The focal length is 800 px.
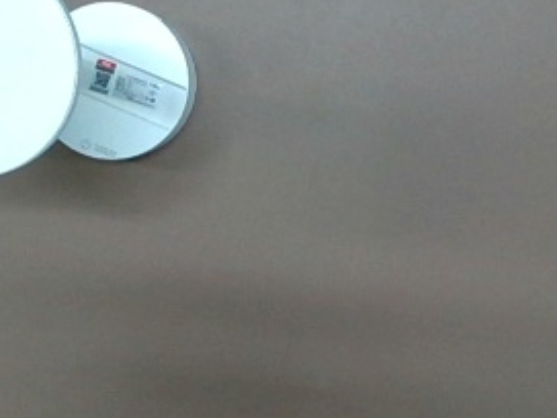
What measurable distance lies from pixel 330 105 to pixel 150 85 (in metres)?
0.139

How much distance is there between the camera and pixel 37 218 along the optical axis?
0.641m

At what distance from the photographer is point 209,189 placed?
24.90 inches

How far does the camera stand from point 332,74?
616 mm

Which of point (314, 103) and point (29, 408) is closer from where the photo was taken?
point (314, 103)

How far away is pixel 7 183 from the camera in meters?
0.639

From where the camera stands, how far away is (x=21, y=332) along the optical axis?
65.5 cm

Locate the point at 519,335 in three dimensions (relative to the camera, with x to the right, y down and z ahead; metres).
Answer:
(0.194, 0.101, 0.638)

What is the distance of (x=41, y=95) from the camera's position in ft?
1.320

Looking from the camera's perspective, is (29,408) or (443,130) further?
(29,408)

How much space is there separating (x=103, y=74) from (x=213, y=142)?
0.325 ft

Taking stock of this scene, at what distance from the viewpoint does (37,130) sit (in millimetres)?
405

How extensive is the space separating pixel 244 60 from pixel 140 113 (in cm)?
9.1

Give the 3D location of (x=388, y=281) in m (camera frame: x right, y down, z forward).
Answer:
(0.088, 0.057, 0.637)

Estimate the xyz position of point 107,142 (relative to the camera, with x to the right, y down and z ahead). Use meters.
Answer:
(-0.127, -0.050, 0.596)

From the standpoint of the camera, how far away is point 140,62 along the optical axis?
23.14 inches

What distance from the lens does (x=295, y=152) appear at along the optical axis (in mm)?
626

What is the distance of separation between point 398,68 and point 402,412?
27.8 cm

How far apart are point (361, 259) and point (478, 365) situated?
0.129 metres

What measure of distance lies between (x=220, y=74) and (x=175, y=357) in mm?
230
